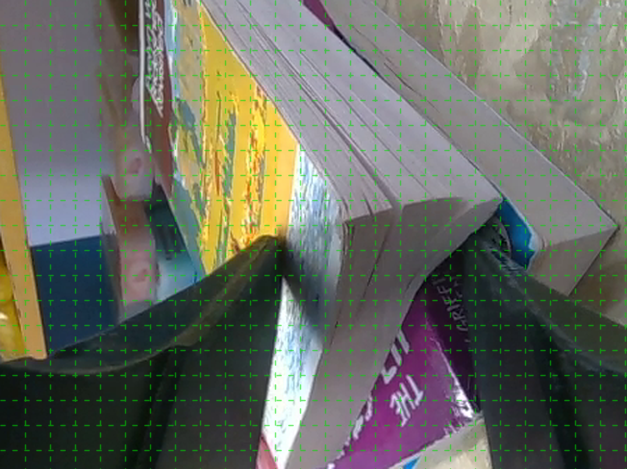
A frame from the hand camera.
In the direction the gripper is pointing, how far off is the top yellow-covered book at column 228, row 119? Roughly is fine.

39mm

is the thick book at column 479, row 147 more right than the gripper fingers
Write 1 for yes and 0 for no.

1

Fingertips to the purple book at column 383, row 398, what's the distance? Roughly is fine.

45mm

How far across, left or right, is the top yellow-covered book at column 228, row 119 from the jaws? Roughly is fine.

left: 44mm

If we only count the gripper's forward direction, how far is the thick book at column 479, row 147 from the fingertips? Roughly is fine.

26mm

